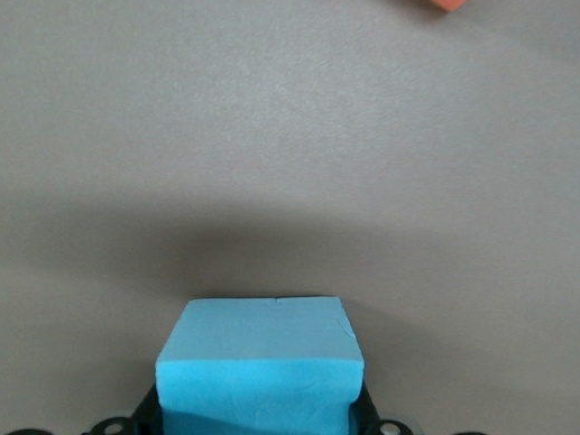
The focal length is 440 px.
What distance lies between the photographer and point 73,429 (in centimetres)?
18.7

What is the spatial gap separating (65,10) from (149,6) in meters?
0.032

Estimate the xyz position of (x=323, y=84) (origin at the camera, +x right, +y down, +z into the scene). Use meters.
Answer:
(0.013, -0.052, 0.173)

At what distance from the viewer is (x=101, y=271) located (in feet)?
0.584

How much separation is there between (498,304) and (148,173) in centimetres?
15.9

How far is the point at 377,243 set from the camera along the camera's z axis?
182 mm

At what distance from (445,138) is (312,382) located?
0.366ft

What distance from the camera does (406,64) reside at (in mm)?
173

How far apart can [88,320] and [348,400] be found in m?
0.115

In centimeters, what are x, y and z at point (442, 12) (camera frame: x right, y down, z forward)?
(6.0, -8.0, 17.1)

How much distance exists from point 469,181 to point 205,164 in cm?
10.9

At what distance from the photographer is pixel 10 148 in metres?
0.170

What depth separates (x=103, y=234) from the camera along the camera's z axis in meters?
0.176

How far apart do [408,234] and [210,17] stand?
11.7cm

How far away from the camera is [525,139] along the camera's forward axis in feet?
0.590

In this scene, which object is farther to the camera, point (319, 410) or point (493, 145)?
point (493, 145)

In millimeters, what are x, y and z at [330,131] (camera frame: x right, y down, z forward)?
(16, -34, 175)

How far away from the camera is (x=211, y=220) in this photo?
178 millimetres

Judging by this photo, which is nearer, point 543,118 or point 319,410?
point 319,410

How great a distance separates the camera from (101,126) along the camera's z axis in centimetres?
17.1
